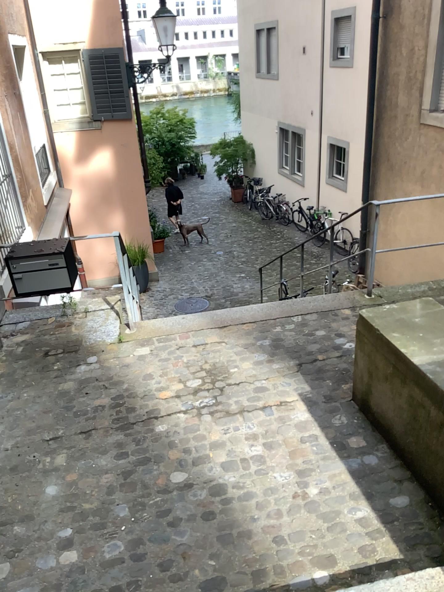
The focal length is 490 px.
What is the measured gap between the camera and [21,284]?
3.59 metres

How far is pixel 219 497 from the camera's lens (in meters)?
2.58

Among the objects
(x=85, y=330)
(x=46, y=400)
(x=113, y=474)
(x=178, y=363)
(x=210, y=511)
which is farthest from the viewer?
(x=85, y=330)

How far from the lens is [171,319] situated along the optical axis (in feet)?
14.3

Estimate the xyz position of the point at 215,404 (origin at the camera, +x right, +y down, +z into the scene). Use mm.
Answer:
(-40, 771, 3268)

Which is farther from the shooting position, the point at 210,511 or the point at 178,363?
the point at 178,363

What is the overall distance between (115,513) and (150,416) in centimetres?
76

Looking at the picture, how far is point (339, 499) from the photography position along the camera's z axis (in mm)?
2512

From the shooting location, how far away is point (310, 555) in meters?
2.24

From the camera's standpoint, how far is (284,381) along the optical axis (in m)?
3.45

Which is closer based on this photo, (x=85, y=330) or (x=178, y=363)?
(x=178, y=363)

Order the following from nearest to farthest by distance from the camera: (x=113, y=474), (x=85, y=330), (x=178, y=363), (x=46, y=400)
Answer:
(x=113, y=474), (x=46, y=400), (x=178, y=363), (x=85, y=330)

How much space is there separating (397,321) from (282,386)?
982mm

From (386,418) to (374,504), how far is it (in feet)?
1.70

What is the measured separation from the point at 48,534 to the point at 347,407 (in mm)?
1884

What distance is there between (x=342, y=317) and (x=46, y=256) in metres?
2.48

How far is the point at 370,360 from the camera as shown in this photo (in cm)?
290

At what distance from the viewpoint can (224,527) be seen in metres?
2.41

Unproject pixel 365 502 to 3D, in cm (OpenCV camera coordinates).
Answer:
(74, 108, 249)

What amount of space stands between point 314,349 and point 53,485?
2.09 meters

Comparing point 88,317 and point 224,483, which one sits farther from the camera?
point 88,317

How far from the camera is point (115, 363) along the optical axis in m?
3.79

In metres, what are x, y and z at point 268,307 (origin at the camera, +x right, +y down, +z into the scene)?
(0.43, 0.16, 4.46)
